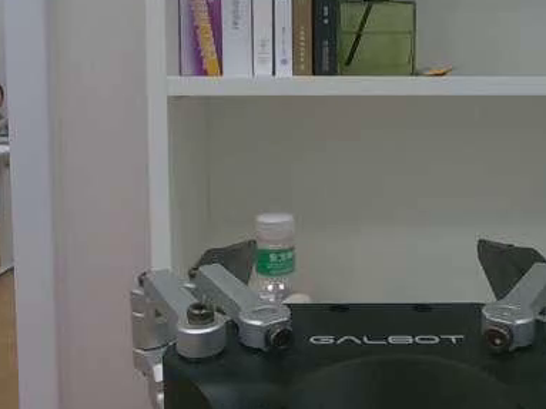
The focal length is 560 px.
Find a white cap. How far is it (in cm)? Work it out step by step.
Location: (273, 225)
Edge pixels: (255, 227), (292, 227)
Span in the image = 292 - 255 = 37 px
Physical span: about 3.7 cm
Depth = focal length * physical span / span in the image = 560 * 3.7 / 37 = 56.0 cm
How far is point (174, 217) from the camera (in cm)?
55.3
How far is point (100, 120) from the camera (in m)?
0.76
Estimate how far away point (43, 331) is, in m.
0.76
